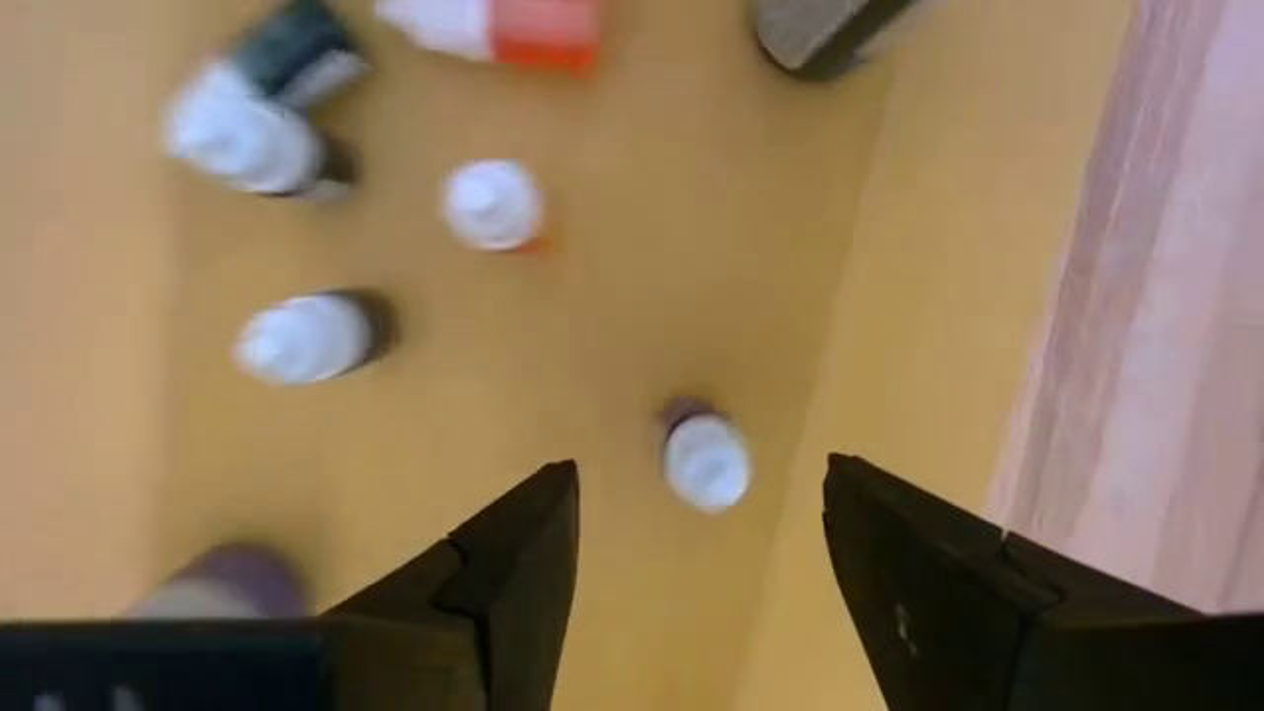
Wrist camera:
- Of the white cap seen at x=706, y=459 and the orange cap seen at x=494, y=30, how many sit further right in the photo than the orange cap seen at x=494, y=30: none or one?
a. none b. one
- b. one
- If a scanner moves across this frame right to left, which of the orange cap seen at x=494, y=30 or the white cap seen at x=706, y=459 gets scanned earlier?
a. the white cap b. the orange cap
- a. the white cap
